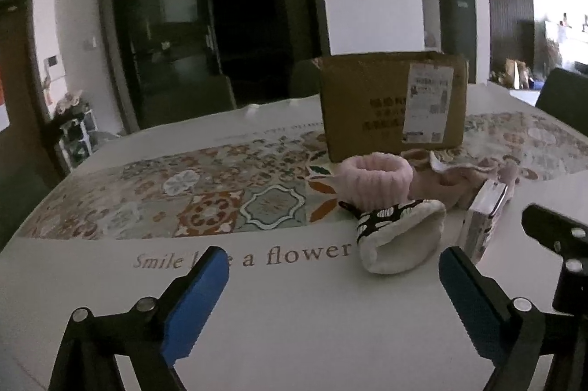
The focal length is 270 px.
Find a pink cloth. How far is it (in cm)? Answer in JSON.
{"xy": [374, 181], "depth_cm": 28.9}
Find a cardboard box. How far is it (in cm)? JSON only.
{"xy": [394, 103], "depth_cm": 38.5}
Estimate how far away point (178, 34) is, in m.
1.428
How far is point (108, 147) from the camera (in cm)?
71.6
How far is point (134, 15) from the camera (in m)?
1.272
